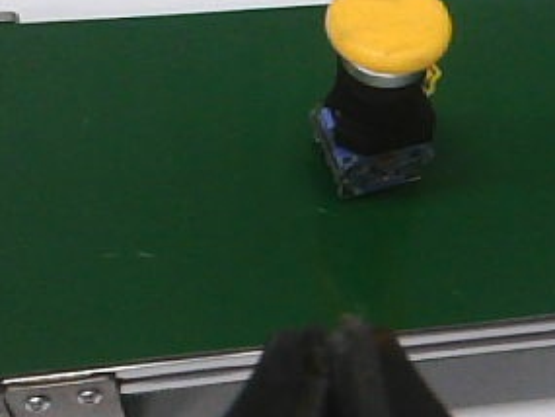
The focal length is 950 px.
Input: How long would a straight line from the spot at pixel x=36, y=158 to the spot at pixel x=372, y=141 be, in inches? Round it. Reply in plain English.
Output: The actual distance between the spot at pixel x=36, y=158 and the spot at pixel x=372, y=141 is close to 5 in.
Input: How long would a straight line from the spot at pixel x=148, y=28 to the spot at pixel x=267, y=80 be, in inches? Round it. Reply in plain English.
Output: The actual distance between the spot at pixel x=148, y=28 and the spot at pixel x=267, y=80 is close to 2 in.
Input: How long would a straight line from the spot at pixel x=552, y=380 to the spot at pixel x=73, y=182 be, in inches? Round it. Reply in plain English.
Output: The actual distance between the spot at pixel x=552, y=380 and the spot at pixel x=73, y=182 is close to 8 in.
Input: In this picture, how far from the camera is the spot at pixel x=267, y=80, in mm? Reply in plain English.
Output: From the lens, the spot at pixel x=267, y=80 is about 364 mm away.
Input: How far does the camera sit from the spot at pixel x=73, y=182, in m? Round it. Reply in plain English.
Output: The distance from the camera to the spot at pixel x=73, y=182 is 0.34 m.
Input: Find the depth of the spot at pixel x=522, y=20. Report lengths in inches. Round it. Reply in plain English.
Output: In camera coordinates, the spot at pixel x=522, y=20 has a depth of 15 in.
